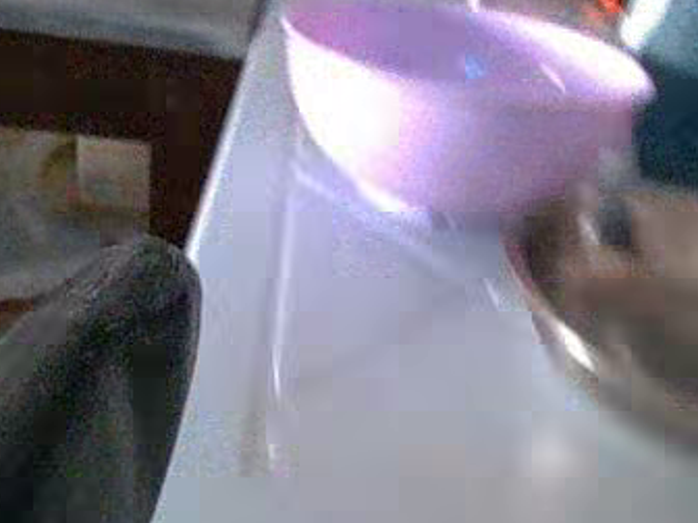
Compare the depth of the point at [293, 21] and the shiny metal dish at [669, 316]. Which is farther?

My answer is the point at [293, 21].

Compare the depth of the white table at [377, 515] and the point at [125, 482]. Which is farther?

My answer is the white table at [377, 515].

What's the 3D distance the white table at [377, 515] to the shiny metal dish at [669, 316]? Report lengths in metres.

0.13 m

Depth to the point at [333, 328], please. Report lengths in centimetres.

25 cm.

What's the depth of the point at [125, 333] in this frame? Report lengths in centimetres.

Close to 8 cm.

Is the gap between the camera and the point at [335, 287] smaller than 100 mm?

no

